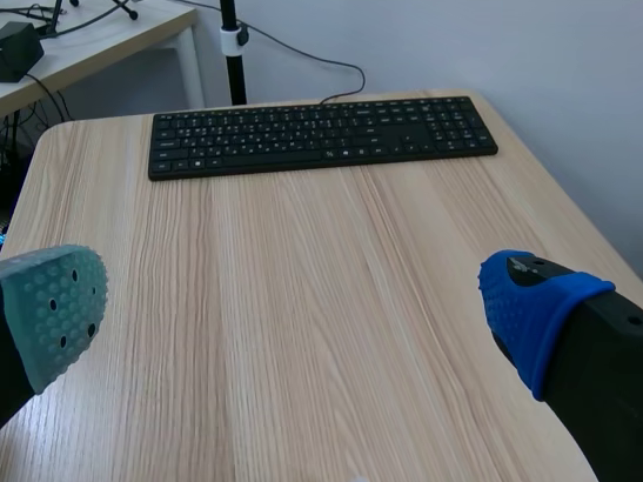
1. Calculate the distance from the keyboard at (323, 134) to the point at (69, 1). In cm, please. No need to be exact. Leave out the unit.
62
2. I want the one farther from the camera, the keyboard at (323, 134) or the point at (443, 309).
keyboard at (323, 134)
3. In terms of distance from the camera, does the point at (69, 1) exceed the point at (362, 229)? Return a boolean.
True
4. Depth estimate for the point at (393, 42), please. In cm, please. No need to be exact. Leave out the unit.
70
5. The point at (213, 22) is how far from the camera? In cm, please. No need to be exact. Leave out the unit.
87
